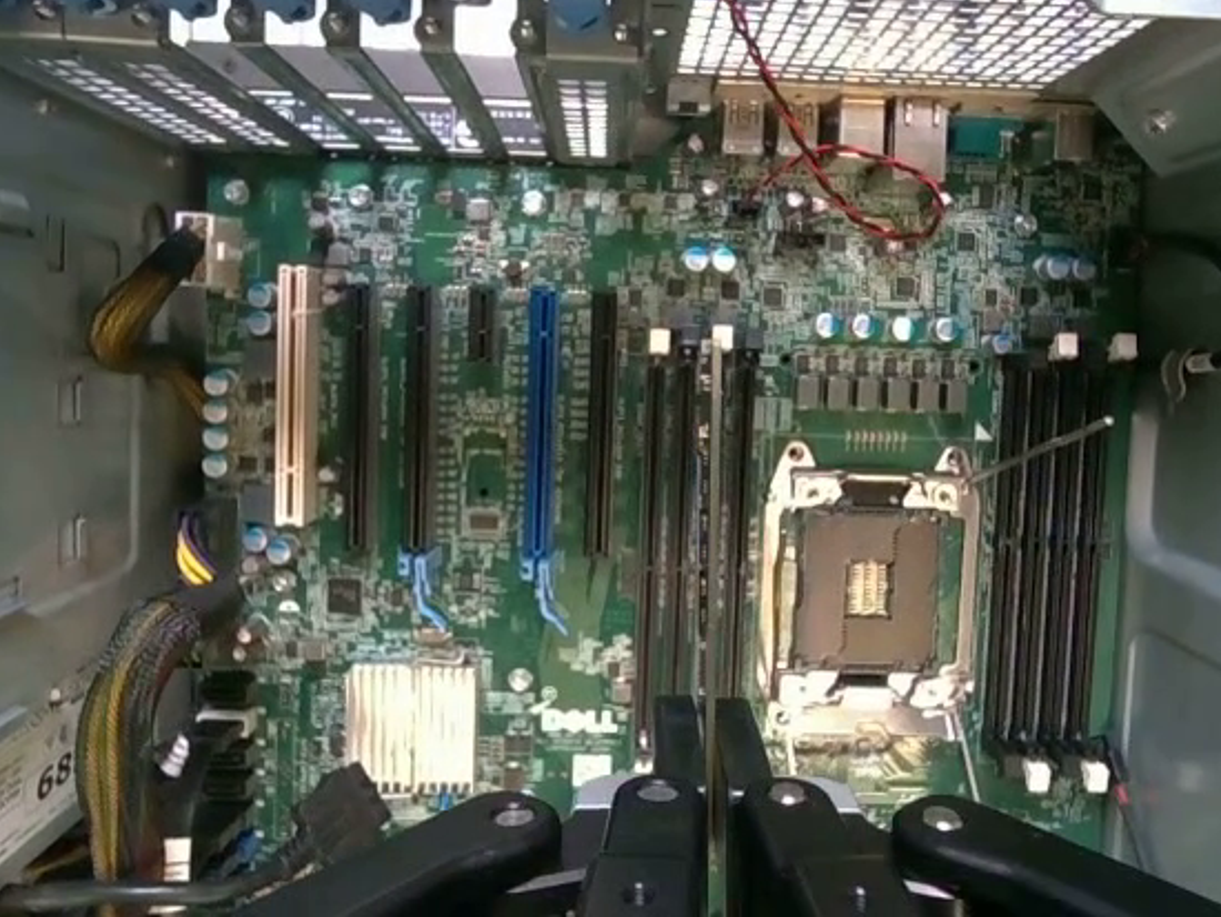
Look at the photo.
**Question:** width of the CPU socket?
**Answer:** 7.6 centimetres

